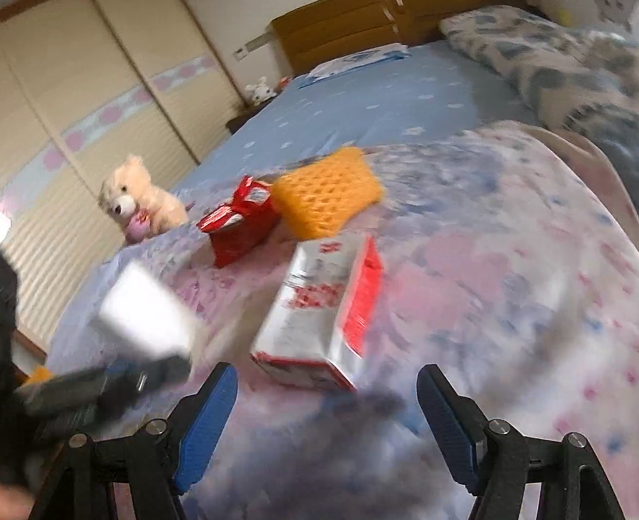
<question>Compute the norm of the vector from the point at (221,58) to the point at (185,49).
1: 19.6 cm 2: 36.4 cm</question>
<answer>2</answer>
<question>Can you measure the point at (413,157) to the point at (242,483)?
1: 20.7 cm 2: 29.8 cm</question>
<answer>2</answer>
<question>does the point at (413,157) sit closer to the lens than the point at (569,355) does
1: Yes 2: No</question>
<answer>2</answer>
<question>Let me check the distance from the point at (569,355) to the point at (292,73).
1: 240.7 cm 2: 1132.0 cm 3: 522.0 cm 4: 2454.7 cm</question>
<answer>1</answer>
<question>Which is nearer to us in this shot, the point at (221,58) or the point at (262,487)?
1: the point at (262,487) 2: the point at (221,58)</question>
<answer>1</answer>
